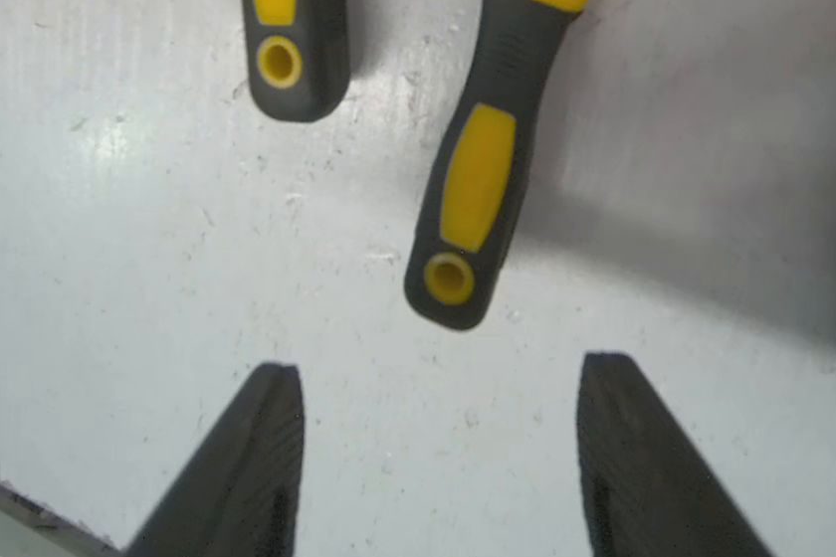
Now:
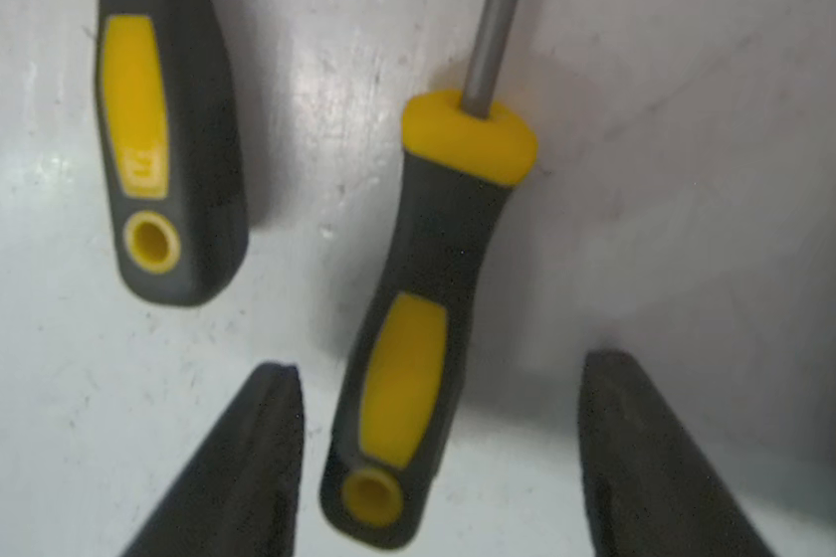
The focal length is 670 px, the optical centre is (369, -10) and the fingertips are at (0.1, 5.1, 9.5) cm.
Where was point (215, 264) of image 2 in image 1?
[327, 86]
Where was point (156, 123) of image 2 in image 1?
out of view
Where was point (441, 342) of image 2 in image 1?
[510, 146]
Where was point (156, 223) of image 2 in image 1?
[284, 46]
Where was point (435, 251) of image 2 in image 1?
[507, 69]
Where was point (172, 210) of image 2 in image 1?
[297, 35]
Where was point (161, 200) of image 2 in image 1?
[289, 26]
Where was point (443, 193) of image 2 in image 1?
[515, 20]
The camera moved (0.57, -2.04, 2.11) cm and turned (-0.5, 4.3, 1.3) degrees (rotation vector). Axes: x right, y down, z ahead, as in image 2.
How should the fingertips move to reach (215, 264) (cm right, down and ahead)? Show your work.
Same point in image 1: (327, 86)
Lens distortion: small
Corrected for the turn = (327, 86) rotated by (0.5, -4.3, -1.3) degrees = (278, 82)
Parallax in y = 82 - 264 = -182 px
Pixels from centre = 82 - (-10) = 92 px
Depth = (focal length × move down - pixels from centre × move ahead) / parallax = (670 × (-2.04) - 92 × 2.11) / (-182) = (-1366.8 - 194.12) / (-182) = -1560.92 / (-182) = 8.6 cm
Right of the camera ≈ -2.0 cm
Down from the camera ≈ 3.3 cm
From the fingertips = (right, down, depth) - fingertips = (-2.0, 3.3, 8.6) - (0.1, 5.1, 9.5) = (-2.1, -1.8, -0.9) cm
Between the fingers? no
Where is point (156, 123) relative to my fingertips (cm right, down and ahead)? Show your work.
Same point in image 1: out of view, so can't triangulate
Depth by eye ≈ 8.5 cm
Right of the camera = (x - centre x) × depth / focal length = (156 - 369) × 8.5 / 670 = -2.7 cm
Down from the camera = (y - centre y) × depth / focal length = (123 - (-10)) × 8.5 / 670 = 1.7 cm
From the fingertips = (right, down, depth) - fingertips = (-2.7, 1.7, 8.5) - (0.1, 5.1, 9.5) = (-2.8, -3.4, -1.0) cm
Between the fingers? no
